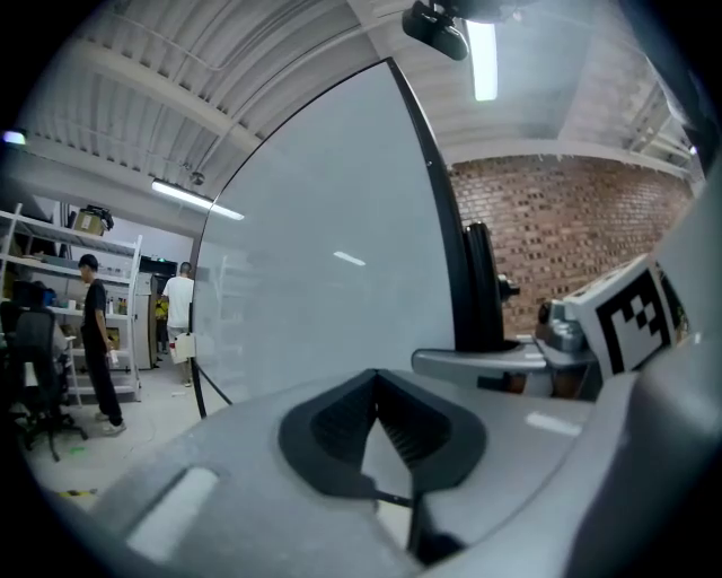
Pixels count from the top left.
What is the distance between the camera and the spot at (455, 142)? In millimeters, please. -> Roughly 1122 millimeters from the viewpoint.
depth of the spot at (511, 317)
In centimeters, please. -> Maybe 90.1 centimeters.
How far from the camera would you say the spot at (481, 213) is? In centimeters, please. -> That's 103.1 centimeters.
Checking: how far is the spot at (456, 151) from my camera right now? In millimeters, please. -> The camera is 1114 millimeters from the spot at (456, 151).
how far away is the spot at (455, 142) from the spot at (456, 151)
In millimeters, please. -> The distance is about 124 millimeters.
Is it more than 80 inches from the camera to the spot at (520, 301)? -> no
